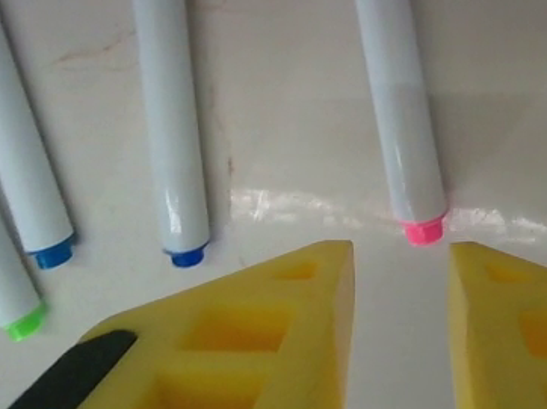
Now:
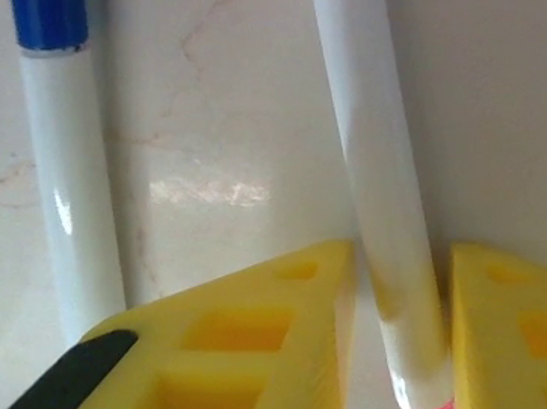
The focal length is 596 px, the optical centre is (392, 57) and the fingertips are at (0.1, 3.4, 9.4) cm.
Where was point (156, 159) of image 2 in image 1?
[224, 22]
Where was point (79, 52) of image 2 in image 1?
out of view
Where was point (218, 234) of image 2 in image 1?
[271, 88]
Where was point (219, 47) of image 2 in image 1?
out of view
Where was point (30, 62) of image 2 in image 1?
out of view
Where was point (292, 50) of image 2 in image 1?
out of view
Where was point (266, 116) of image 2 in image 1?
out of view
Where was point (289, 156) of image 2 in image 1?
[325, 14]
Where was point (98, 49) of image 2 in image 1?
out of view
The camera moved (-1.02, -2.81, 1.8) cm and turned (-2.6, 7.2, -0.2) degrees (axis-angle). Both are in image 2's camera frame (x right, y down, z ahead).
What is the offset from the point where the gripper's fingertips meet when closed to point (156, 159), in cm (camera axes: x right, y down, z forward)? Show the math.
In image 1: (224, 22)
Lens distortion: small
With the camera's turn undone = (224, 22) rotated by (2.6, -7.2, 0.2) degrees = (139, -8)
Disparity in y = -8 - 159 = -167 px
Pixels from centre = -8 - 57 = -65 px
Depth = (focal length * move down - pixels from centre * move ahead) / disparity = (596 * (-2.81) - (-65) * 1.8) / (-167) = (-1674.76 - (-117)) / (-167) = -1557.76 / (-167) = 9.3 cm
Right of the camera = (x - centre x) * depth / focal length = (156 - 392) * 9.3 / 596 = -3.7 cm
Down from the camera = (y - centre y) * depth / focal length = (159 - 57) * 9.3 / 596 = 1.6 cm
Offset = (right, down, depth) - fingertips = (-3.7, 1.6, 9.3) - (0.1, 3.4, 9.4) = (-3.8, -1.8, -0.1) cm
Between the fingers? maybe
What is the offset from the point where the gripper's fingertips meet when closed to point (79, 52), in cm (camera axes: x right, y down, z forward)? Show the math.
In image 1: out of view, so can't triangulate
Depth ≈ 8.3 cm
Right of the camera = (x - centre x) * depth / focal length = (79 - 392) * 8.3 / 596 = -4.4 cm
Down from the camera = (y - centre y) * depth / focal length = (52 - 57) * 8.3 / 596 = -0.1 cm
Offset = (right, down, depth) - fingertips = (-4.4, -0.1, 8.3) - (0.1, 3.4, 9.4) = (-4.5, -3.5, -1.1) cm
Between the fingers? no
